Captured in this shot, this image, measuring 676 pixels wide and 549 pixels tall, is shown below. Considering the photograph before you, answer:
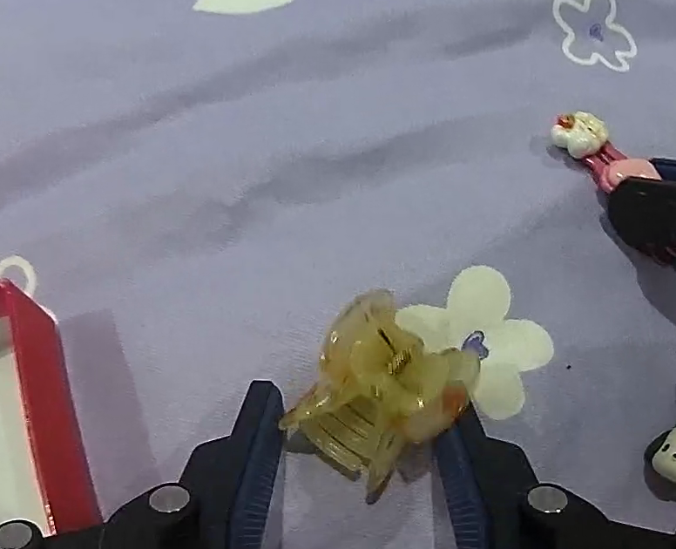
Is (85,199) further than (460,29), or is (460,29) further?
(460,29)

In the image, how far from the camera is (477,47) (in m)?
0.176

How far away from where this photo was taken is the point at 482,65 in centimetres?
17.3

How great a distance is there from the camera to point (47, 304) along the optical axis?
14.4 cm

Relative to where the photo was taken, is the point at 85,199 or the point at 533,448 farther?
the point at 85,199

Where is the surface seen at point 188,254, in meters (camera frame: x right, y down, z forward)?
(-0.042, -0.006, 0.147)

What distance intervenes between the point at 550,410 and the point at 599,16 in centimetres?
16.2

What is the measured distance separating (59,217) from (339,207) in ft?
0.288

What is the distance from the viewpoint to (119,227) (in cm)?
15.1

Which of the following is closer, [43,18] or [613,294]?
[613,294]

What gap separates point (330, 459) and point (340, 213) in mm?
68

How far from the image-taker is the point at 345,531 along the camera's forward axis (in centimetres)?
11.9

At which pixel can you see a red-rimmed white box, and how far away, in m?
[34,369], 0.116 m

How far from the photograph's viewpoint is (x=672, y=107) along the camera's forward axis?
0.570 ft

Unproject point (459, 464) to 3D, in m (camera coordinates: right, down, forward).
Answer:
(0.022, 0.035, 0.094)

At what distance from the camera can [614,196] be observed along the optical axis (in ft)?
0.467

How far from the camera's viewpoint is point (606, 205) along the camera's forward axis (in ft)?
0.506

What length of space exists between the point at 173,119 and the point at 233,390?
0.287ft
